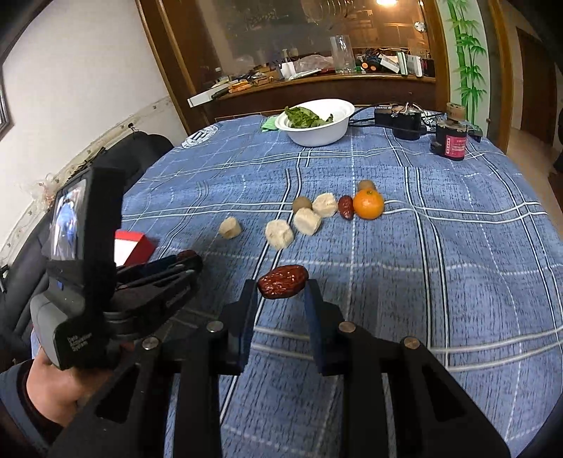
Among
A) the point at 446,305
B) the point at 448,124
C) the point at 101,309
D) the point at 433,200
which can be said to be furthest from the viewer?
the point at 448,124

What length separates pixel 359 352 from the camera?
6.2 cm

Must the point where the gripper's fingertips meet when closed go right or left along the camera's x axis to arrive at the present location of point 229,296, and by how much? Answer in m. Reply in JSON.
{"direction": "left", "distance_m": 0.045}

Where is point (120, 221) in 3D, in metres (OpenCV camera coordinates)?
(-0.083, -0.006, 0.091)

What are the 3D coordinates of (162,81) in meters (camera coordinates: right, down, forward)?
(-0.854, -1.098, 1.123)

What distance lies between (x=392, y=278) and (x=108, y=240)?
7.43 inches

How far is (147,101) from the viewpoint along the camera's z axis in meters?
1.101

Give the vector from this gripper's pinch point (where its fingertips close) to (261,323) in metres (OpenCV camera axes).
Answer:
(-0.014, 0.033, 0.026)

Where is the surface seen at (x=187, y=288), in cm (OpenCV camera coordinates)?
(-6.6, 4.0, 14.1)

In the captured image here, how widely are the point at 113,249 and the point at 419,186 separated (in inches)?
11.09

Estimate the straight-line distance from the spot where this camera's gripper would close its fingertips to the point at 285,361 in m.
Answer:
0.051

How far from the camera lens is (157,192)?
1.207ft

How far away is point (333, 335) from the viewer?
73mm

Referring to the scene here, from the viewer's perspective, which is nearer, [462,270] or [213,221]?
[462,270]

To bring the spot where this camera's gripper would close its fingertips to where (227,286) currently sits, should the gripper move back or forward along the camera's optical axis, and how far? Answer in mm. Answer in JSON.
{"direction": "forward", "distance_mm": 59}

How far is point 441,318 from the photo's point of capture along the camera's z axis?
4.49 inches

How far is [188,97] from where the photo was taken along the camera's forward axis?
1114mm

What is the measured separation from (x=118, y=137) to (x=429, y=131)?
1.561 metres

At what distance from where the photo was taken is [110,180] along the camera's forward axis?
3.24 inches

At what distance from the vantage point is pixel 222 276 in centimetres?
19.8

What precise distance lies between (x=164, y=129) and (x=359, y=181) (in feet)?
5.033

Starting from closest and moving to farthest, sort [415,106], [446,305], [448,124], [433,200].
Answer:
[446,305] < [433,200] < [448,124] < [415,106]

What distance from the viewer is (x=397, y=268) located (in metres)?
0.156

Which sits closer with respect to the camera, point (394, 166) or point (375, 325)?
point (375, 325)

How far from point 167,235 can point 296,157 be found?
8.82 inches

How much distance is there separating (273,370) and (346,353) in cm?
8.3

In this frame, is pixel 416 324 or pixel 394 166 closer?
pixel 416 324
